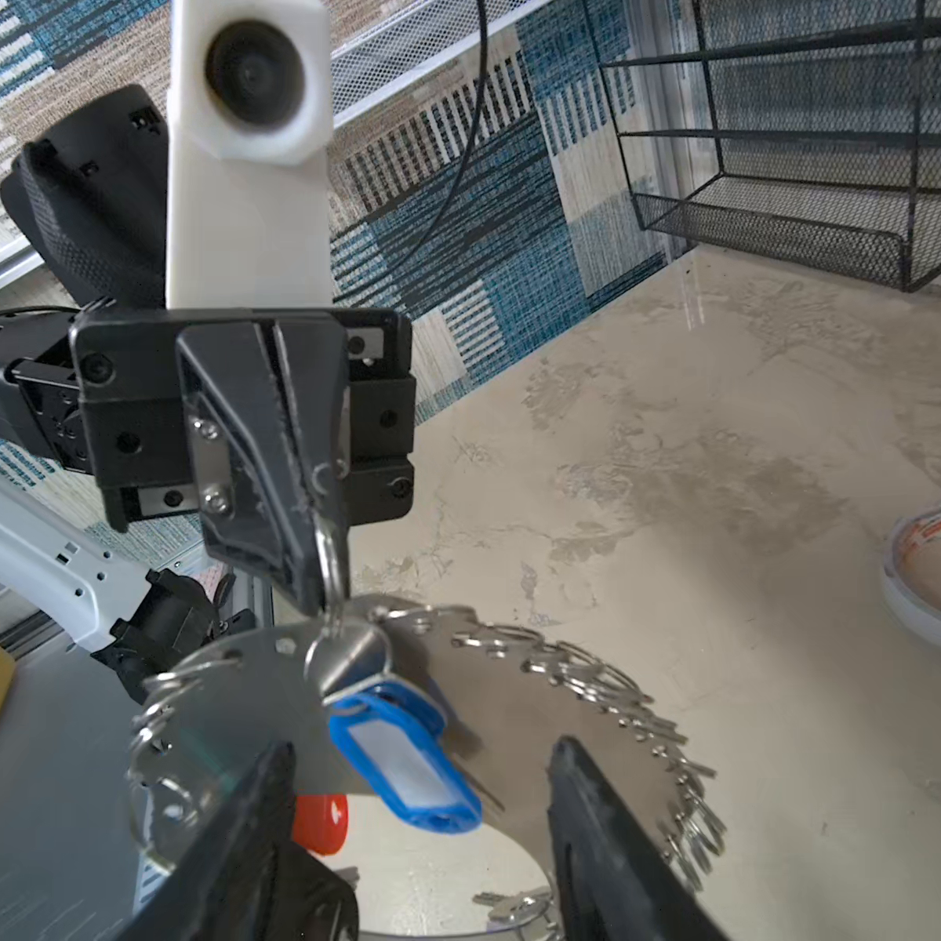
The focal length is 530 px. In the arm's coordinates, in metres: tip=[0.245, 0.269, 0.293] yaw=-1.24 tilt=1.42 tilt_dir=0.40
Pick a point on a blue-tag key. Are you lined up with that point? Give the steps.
Blue-tag key: pixel (405, 758)
Where the gripper would land, going straight down: (417, 767)
Gap right in the image ≈ -0.003 m
Gap up in the image ≈ 0.003 m
Image right, in the arm's axes = (cos(yaw), sin(yaw)) = (cos(-1.24), sin(-1.24)) = (0.325, -0.946)
Image up, in the arm's axes = (-sin(yaw), cos(yaw)) = (0.946, 0.325)
Move = gap right × image right + gap up × image up = -0.003 × (0.325, -0.946) + 0.003 × (0.946, 0.325) = (0.002, 0.004) m
Target = tip + move = (0.245, 0.269) + (0.002, 0.004) = (0.247, 0.273) m
Length of the move = √(0.002² + 0.004²) = 0.004 m
Lined up (within 0.02 m)? 0.004 < 0.02, so yes
